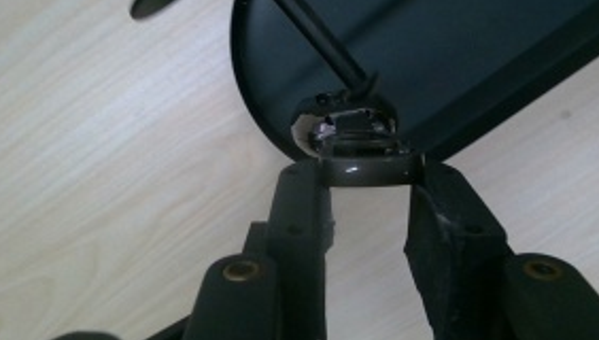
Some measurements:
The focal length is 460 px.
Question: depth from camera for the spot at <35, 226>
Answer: Around 30.2 centimetres

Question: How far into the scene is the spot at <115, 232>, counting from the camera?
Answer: Around 30.2 centimetres

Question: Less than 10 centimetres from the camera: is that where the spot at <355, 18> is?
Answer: No

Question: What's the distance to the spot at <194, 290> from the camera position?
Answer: Around 31.1 centimetres

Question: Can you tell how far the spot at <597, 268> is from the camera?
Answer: Around 30.0 centimetres

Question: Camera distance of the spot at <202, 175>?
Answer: Around 29.0 centimetres

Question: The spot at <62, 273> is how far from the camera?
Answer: Around 31.0 centimetres

